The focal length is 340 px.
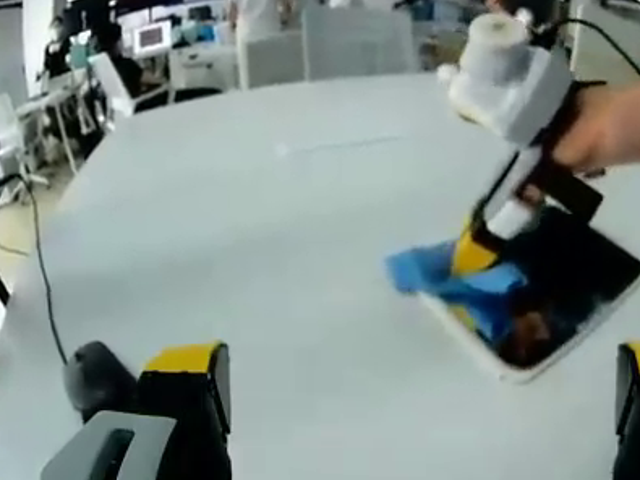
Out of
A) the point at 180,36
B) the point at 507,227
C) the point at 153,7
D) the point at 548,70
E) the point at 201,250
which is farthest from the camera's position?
the point at 180,36

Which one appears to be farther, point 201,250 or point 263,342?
point 201,250

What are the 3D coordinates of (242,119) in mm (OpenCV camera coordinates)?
(-194, -273, 768)

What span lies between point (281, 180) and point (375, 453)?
1.247ft

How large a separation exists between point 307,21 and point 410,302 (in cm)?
110.8

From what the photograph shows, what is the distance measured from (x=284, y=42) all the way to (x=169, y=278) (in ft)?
5.53

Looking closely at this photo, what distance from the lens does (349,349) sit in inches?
10.01

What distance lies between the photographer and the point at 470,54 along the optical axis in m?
0.17

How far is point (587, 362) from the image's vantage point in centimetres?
19.6

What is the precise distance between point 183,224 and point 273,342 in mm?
224

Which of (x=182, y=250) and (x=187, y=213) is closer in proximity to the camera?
(x=182, y=250)

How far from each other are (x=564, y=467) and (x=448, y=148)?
513 millimetres

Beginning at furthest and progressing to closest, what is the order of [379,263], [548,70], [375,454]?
1. [379,263]
2. [375,454]
3. [548,70]

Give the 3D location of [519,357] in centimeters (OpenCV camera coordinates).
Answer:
(14.0, 9.3, 21.5)

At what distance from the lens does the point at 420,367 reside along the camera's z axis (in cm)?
23.2

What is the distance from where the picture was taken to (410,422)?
0.20 m

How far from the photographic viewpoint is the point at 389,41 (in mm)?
1123

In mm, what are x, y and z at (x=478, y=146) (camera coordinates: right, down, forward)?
(274, -162, 540)

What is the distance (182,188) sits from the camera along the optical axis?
0.50 metres

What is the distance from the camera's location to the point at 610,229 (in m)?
0.32

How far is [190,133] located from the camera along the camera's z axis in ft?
2.35

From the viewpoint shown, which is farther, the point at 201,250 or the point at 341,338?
the point at 201,250
